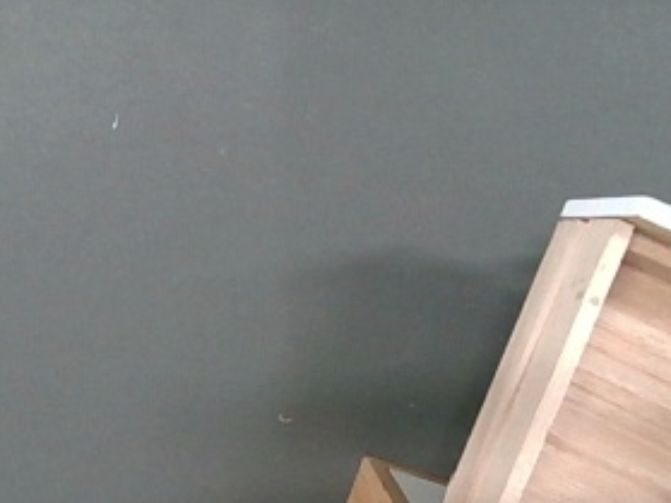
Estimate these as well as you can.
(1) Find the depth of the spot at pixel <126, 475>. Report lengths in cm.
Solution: About 56.3 centimetres from the camera.
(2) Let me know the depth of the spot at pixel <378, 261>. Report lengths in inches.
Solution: About 22.5 inches.
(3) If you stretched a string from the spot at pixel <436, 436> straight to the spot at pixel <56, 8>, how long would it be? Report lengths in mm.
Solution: 343 millimetres or so.
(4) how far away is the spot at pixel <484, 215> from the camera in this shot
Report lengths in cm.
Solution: I'd say 57.7 centimetres.
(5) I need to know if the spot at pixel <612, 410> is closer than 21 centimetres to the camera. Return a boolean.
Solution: false
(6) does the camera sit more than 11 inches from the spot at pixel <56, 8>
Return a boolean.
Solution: true
